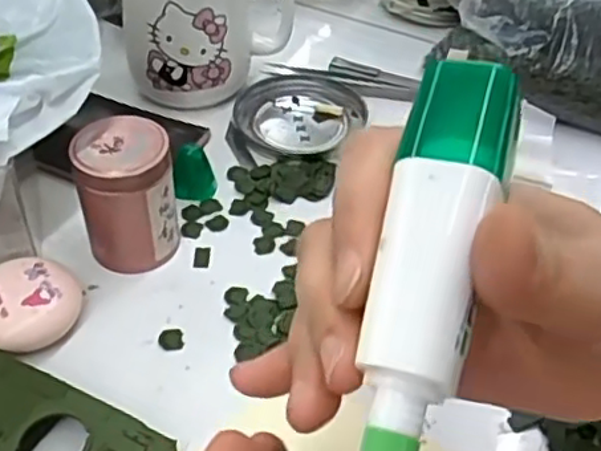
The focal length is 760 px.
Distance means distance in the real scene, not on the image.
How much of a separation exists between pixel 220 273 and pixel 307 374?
7.87 inches

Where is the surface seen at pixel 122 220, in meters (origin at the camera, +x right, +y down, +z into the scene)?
(-0.084, -0.002, 0.361)

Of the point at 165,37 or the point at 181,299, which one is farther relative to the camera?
the point at 165,37

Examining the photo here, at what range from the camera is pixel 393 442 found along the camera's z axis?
0.16 m

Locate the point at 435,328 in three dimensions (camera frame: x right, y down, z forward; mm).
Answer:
(28, 22, 161)

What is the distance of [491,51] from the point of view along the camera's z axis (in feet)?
1.52

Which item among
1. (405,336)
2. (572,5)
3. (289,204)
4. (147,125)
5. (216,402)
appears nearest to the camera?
(405,336)

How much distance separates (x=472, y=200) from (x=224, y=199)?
10.41 inches

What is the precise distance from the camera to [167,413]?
321 mm

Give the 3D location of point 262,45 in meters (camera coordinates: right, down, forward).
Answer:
(-0.024, -0.113, 0.479)

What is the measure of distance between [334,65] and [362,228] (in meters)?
0.34

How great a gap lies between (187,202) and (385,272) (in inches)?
10.22

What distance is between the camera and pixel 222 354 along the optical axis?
343 millimetres

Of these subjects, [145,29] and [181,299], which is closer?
[181,299]

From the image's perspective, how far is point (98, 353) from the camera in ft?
1.11

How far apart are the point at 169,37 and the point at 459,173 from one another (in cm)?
30.3

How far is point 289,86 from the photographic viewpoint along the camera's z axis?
0.49 m

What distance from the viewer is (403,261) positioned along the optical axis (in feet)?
0.54

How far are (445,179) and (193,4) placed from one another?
0.29m

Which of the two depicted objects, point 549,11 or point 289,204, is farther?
point 549,11

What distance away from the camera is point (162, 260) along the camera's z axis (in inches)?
14.91

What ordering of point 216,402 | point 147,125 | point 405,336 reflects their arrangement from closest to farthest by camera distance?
point 405,336, point 216,402, point 147,125

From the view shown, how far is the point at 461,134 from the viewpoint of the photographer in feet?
0.58
